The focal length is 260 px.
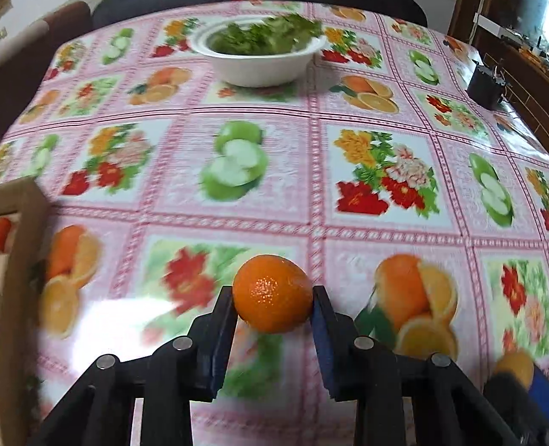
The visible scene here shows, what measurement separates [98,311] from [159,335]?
0.158 feet

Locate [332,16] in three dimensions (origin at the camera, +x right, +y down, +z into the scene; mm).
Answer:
(95, -336, 323)

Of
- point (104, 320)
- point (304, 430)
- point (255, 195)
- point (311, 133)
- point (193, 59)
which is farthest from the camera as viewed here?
point (193, 59)

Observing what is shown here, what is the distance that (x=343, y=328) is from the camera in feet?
0.28

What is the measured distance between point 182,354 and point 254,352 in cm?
7.1

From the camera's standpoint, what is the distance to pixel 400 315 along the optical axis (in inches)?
5.47

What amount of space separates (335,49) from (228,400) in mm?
407

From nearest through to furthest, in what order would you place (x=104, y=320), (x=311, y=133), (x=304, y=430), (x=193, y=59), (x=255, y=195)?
(x=304, y=430), (x=104, y=320), (x=255, y=195), (x=311, y=133), (x=193, y=59)

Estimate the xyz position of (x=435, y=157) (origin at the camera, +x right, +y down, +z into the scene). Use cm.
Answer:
(15.1, -6.1, 20.8)

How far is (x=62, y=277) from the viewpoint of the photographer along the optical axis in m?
0.14

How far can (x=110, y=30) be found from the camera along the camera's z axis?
0.30 meters

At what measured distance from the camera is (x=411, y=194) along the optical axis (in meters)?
0.19

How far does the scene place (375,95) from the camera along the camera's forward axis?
0.26 metres

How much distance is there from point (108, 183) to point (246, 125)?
13.1cm

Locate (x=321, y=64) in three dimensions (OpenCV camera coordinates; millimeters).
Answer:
(62, -205, 294)

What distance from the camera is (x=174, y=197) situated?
182 millimetres

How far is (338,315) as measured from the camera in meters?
0.09

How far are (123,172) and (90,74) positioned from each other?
0.902ft

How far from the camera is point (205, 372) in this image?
0.212 ft

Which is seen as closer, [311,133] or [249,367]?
[249,367]

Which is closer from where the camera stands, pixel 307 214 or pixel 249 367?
pixel 249 367

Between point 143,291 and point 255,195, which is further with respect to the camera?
point 255,195

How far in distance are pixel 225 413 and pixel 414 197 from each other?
19.7 cm
